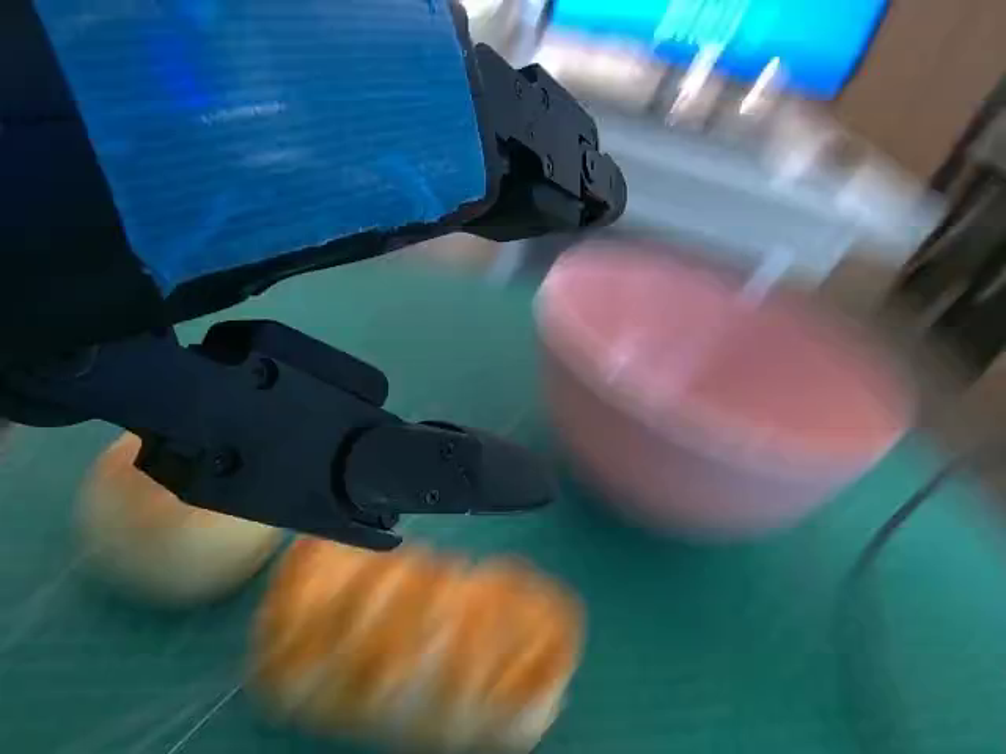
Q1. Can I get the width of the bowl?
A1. 154 millimetres

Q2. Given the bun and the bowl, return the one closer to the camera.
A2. the bun

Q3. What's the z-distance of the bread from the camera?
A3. 190 millimetres

